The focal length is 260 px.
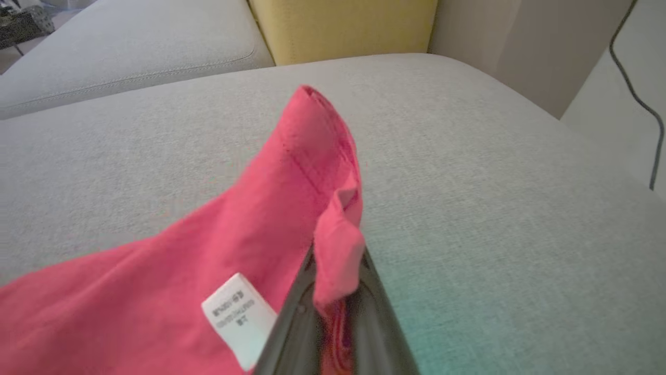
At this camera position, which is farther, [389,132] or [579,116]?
[579,116]

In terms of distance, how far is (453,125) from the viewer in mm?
247

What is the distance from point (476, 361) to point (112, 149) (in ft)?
0.989

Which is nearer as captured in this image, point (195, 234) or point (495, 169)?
point (195, 234)

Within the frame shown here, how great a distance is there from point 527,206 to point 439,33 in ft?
1.467

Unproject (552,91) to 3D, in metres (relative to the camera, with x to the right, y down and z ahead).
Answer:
(0.416, -0.182, 0.480)

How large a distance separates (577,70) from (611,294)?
0.512 meters

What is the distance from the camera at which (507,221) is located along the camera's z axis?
17.3 centimetres

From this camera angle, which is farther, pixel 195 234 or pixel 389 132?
pixel 389 132

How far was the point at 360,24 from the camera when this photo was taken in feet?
1.479

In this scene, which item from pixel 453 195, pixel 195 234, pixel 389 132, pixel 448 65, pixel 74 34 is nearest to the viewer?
pixel 195 234

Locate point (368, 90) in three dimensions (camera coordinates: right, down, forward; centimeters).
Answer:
(4.0, -10.8, 29.0)

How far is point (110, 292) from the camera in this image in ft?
0.378

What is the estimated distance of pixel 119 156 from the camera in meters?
0.212

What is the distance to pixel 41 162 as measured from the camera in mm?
213

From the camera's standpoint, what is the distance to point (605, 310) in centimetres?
13.5

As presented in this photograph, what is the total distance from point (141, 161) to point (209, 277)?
0.489 feet

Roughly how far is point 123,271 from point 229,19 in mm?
676

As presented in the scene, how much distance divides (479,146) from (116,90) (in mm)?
578

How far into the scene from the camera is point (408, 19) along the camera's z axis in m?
0.466

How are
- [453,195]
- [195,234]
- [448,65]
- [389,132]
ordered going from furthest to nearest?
[448,65], [389,132], [453,195], [195,234]

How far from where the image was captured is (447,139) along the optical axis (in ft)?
0.758

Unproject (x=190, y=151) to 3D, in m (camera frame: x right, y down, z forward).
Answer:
(-0.118, -0.030, 0.214)
